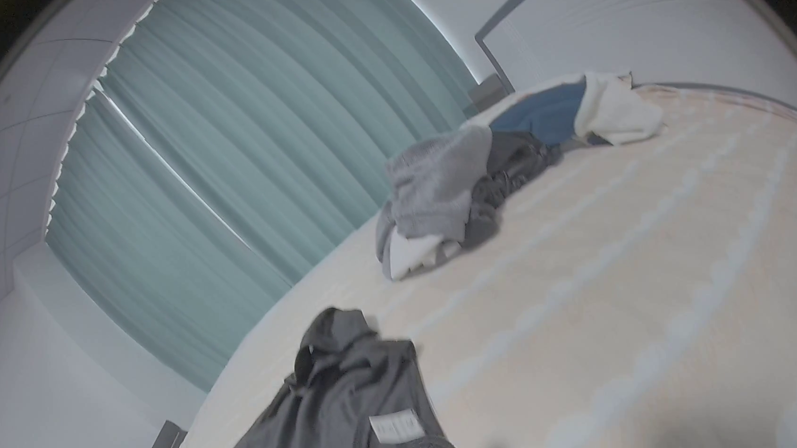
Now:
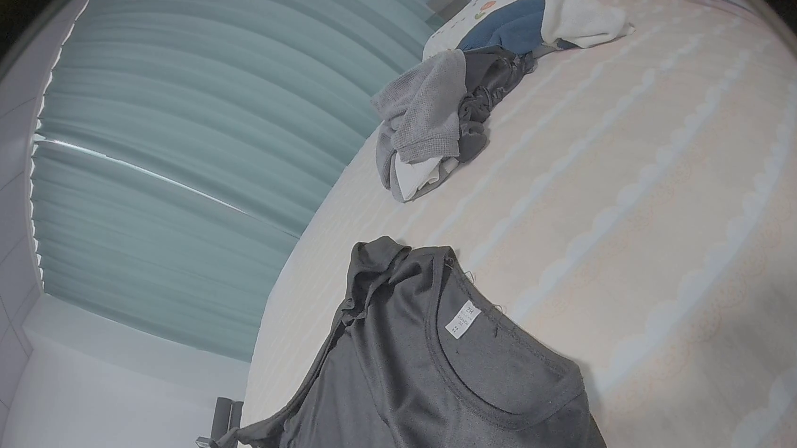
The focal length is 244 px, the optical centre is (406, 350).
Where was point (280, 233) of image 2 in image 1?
[275, 276]
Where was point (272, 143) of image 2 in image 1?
[292, 188]
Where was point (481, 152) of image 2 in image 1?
[488, 241]
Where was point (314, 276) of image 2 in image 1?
[286, 333]
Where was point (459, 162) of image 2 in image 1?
[462, 248]
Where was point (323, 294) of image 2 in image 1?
[286, 357]
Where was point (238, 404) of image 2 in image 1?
[183, 434]
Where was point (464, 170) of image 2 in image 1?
[466, 258]
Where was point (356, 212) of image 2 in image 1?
[344, 278]
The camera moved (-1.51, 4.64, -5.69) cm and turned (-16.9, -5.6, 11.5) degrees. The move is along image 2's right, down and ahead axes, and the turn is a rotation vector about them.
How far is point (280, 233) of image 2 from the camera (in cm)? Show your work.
Same point in image 1: (275, 276)
Lens distortion: too large to triangulate
Depth ≈ 146.6 cm
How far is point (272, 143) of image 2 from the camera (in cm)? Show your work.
Same point in image 1: (292, 188)
Lens distortion: too large to triangulate
Depth ≈ 100.7 cm
